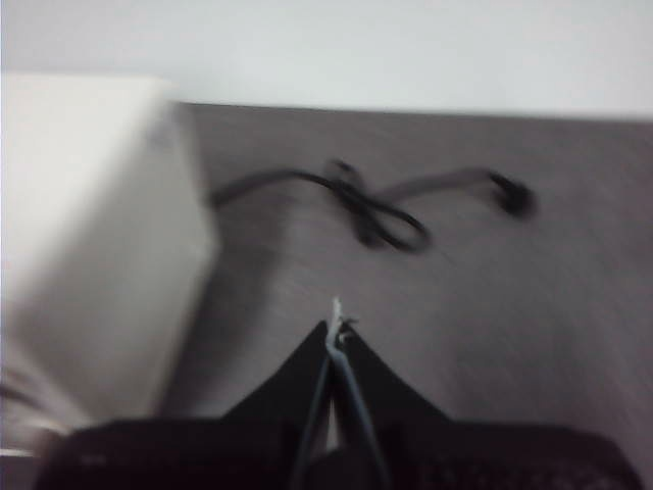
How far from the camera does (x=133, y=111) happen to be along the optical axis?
28.4 cm

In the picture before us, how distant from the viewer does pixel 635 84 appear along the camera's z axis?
23.04 inches

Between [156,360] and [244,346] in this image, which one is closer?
[156,360]

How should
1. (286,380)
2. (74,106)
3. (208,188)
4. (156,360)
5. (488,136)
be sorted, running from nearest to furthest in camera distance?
(286,380) < (74,106) < (156,360) < (208,188) < (488,136)

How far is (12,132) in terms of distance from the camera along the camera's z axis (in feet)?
0.88

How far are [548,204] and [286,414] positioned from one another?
498 millimetres

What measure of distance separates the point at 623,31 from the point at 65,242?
24.41 inches

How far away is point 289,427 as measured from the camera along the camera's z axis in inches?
2.64

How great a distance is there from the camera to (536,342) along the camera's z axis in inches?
15.57

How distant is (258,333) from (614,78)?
53.9cm

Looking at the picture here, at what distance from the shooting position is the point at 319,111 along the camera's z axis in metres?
0.65

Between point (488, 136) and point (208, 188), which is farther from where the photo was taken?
point (488, 136)

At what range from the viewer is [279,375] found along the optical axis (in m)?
0.10

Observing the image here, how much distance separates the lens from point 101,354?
0.25 metres

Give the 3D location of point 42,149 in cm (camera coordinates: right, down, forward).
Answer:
(-16.2, -5.2, 25.7)

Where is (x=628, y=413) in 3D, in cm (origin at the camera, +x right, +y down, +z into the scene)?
(22.4, 13.0, 35.2)

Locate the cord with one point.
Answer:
[378, 209]

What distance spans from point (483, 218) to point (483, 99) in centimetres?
21.5
